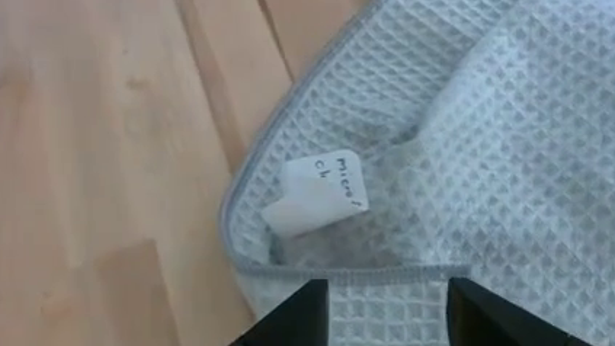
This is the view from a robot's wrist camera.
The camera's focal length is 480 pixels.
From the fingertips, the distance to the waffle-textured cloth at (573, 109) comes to 0.142 m.
